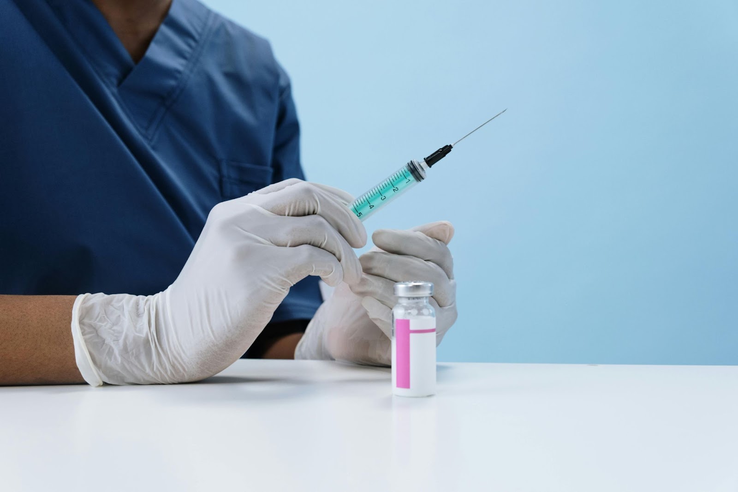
(1) What's the minimum gripper opening that fits around the glass vial? Report lengths in m.
Solution: About 0.022 metres across.
(2) How far apart, point to point, are the white latex glove at (220, 287) and the metal needle at (479, 127)? Report lengths in m.
Solution: ~0.173 metres
(3) The glass vial vs the metal needle: which is larger in real life?
Solution: The glass vial is the bigger object.
